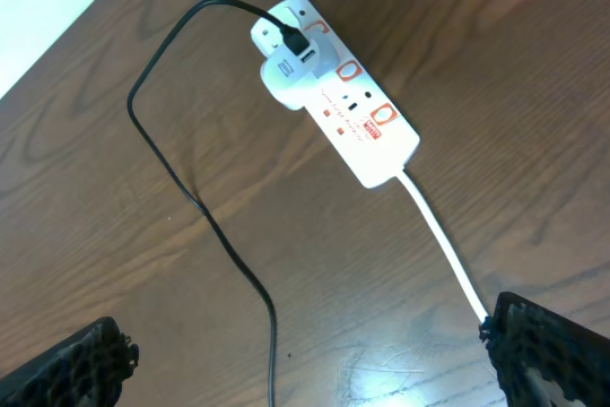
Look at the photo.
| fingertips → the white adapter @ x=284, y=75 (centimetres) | 27 |
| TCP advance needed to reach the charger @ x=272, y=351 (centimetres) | 20 |
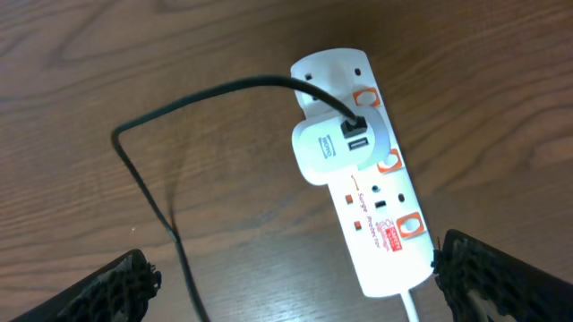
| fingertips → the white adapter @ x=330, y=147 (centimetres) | 13 |
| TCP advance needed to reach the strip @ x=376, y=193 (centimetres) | 13 |
